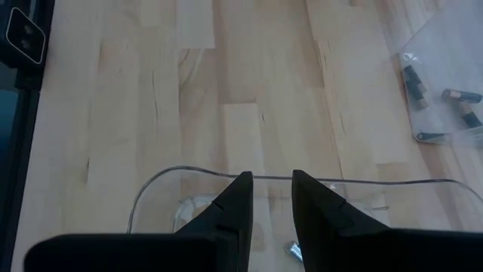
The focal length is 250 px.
Estimate how much forward motion is left before the fingertips draw even with the small battery at pixel (x=465, y=97). (Unit: meters)
Answer: 0.240 metres
How far do the fingertips need to slide left or right to match up with the small battery at pixel (x=465, y=97) (meters)?
Answer: 0.295 metres right
